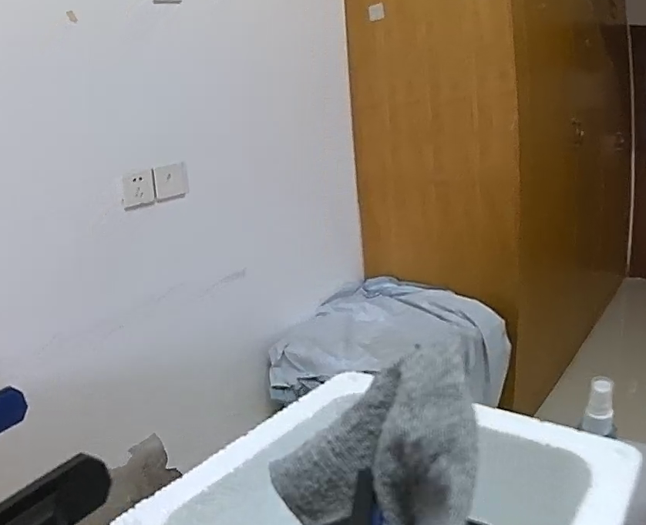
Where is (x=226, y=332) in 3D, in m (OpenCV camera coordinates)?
(-0.276, 0.190, 1.312)

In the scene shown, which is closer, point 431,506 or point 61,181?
point 431,506

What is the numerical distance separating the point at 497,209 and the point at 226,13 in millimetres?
980

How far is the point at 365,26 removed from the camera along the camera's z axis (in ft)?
4.859

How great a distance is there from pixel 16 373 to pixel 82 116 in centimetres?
58.0

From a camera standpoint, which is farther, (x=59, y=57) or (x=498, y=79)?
(x=498, y=79)

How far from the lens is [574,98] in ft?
5.464

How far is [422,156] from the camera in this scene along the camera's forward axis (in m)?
1.468

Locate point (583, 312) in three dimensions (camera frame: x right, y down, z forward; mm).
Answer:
(1287, 210, 2087)

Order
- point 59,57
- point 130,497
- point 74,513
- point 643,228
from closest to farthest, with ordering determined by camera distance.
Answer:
point 74,513, point 59,57, point 130,497, point 643,228

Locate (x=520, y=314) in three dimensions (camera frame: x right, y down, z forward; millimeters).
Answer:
(615, 149, 1382)

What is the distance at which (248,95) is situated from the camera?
1.294 meters

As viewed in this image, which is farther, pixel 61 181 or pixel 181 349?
pixel 181 349

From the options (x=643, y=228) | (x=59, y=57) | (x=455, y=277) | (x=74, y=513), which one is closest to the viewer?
(x=74, y=513)

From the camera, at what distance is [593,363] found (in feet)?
6.496

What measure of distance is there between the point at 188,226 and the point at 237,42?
0.542 m

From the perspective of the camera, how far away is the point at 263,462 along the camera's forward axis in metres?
0.215

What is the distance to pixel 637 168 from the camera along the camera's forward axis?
2991 millimetres

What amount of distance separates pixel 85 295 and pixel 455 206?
3.533ft

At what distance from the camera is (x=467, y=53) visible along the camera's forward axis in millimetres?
1272

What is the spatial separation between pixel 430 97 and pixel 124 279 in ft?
3.332

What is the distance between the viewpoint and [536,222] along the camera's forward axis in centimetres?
141.7

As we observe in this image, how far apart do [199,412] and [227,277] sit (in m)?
0.383
